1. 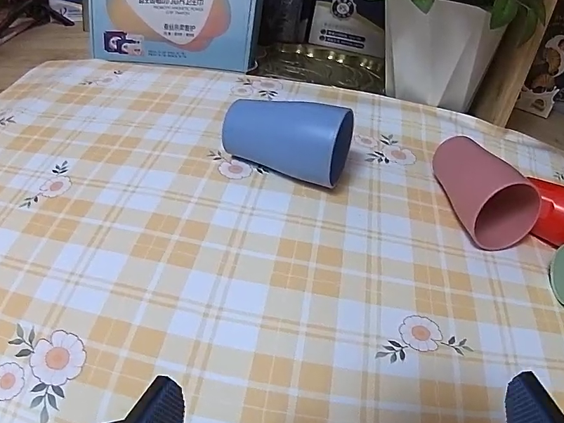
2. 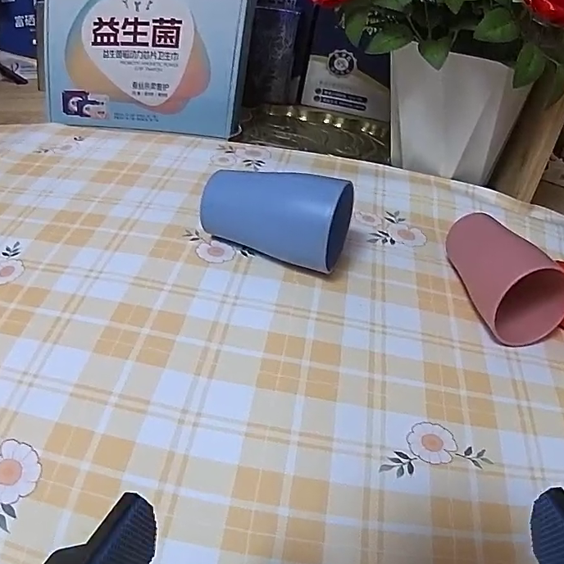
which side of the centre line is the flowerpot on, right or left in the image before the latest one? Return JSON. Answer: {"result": "right"}
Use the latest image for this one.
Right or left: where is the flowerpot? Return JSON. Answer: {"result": "right"}
